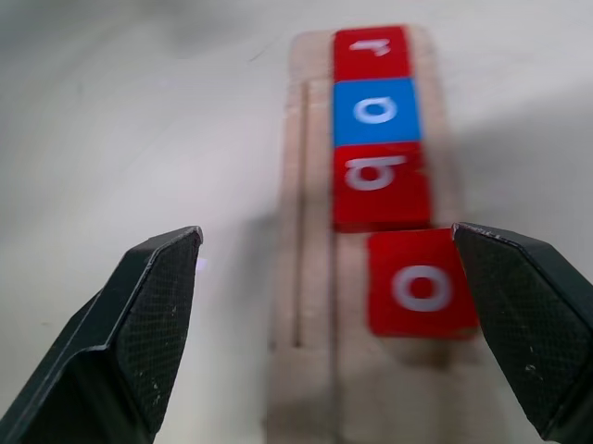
I want to know how far the spot at (442, 204) is from the camera.
(a) 50.7 centimeters
(b) 24.7 centimeters
(c) 12.1 centimeters
(d) 103.9 centimeters
c
What's the distance between the spot at (310, 364) and the spot at (490, 266)?
(a) 5.5 centimeters
(b) 3.5 centimeters
(c) 2.2 centimeters
a
Where along the depth axis is the spot at (519, 353), counting from the camera?
(a) 15.8 centimeters
(b) 34.3 centimeters
(c) 7.2 centimeters
c
hey which is further back, the spot at (575, 271) or the spot at (424, 75)
(a) the spot at (575, 271)
(b) the spot at (424, 75)
b
distance from the spot at (519, 353) to the spot at (319, 309)?
(a) 5.4 centimeters
(b) 7.6 centimeters
a
